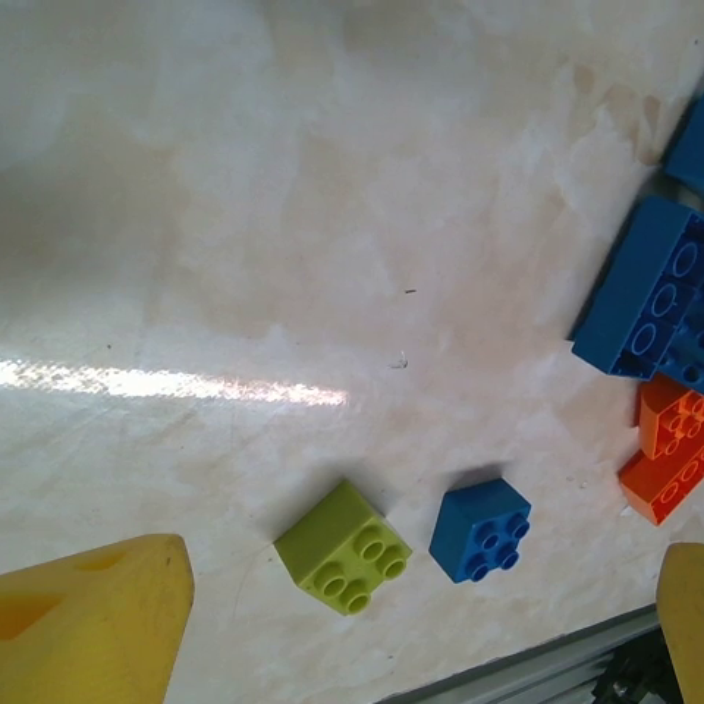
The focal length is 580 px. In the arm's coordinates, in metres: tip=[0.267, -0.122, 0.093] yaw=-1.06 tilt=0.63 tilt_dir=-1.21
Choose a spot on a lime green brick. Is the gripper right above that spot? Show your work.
Lime green brick: at (341, 550)
Where the gripper would land: (244, 357)
Gap right in the picture ≈ 0.013 m
Gap up in the picture ≈ -0.066 m
Picture right, in the arm's axes = (cos(yaw), sin(yaw)) = (cos(-1.06), sin(-1.06)) = (0.489, -0.872)
Picture up, in the arm's axes = (-sin(yaw), cos(yaw)) = (0.872, 0.489)
Move = gap right × picture right + gap up × picture up = 0.013 × (0.489, -0.872) + (-0.066) × (0.872, 0.489) = (-0.051, -0.044) m
Target = tip + move = (0.267, -0.122) + (-0.051, -0.044) = (0.216, -0.166) m
Length of the move = √((-0.051)² + (-0.044)²) = 0.067 m
Lined up (within 0.02 m)? 0.067 ≥ 0.02, so no
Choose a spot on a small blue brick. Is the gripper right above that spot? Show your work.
Small blue brick: at (481, 527)
Where the gripper would land: (244, 357)
Gap right in the picture ≈ 0.071 m
Gap up in the picture ≈ -0.092 m
Picture right, in the arm's axes = (cos(yaw), sin(yaw)) = (cos(-1.06), sin(-1.06)) = (0.489, -0.872)
Picture up, in the arm's axes = (-sin(yaw), cos(yaw)) = (0.872, 0.489)
Move = gap right × picture right + gap up × picture up = 0.071 × (0.489, -0.872) + (-0.092) × (0.872, 0.489) = (-0.046, -0.107) m
Target = tip + move = (0.267, -0.122) + (-0.046, -0.107) = (0.221, -0.229) m
Length of the move = √((-0.046)² + (-0.107)²) = 0.116 m
Lined up (within 0.02 m)? 0.116 ≥ 0.02, so no
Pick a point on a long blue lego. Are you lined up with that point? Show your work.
Long blue lego: at (663, 257)
Where the gripper would land: (244, 357)
Gap right in the picture ≈ 0.140 m
Gap up in the picture ≈ 0.005 m
Picture right, in the arm's axes = (cos(yaw), sin(yaw)) = (cos(-1.06), sin(-1.06)) = (0.489, -0.872)
Picture up, in the arm's axes = (-sin(yaw), cos(yaw)) = (0.872, 0.489)
Move = gap right × picture right + gap up × picture up = 0.140 × (0.489, -0.872) + 0.005 × (0.872, 0.489) = (0.073, -0.120) m
Target = tip + move = (0.267, -0.122) + (0.073, -0.120) = (0.340, -0.242) m
Length of the move = √(0.073² + (-0.120)²) = 0.140 m
Lined up (within 0.02 m)? 0.140 ≥ 0.02, so no
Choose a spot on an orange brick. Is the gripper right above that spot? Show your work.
Orange brick: at (657, 484)
Where the gripper would land: (244, 357)
Gap right in the picture ≈ 0.187 m
Gap up in the picture ≈ -0.129 m
Picture right, in the arm's axes = (cos(yaw), sin(yaw)) = (cos(-1.06), sin(-1.06)) = (0.489, -0.872)
Picture up, in the arm's axes = (-sin(yaw), cos(yaw)) = (0.872, 0.489)
Move = gap right × picture right + gap up × picture up = 0.187 × (0.489, -0.872) + (-0.129) × (0.872, 0.489) = (-0.021, -0.226) m
Target = tip + move = (0.267, -0.122) + (-0.021, -0.226) = (0.246, -0.348) m
Length of the move = √((-0.021)² + (-0.226)²) = 0.227 m
Lined up (within 0.02 m)? 0.227 ≥ 0.02, so no
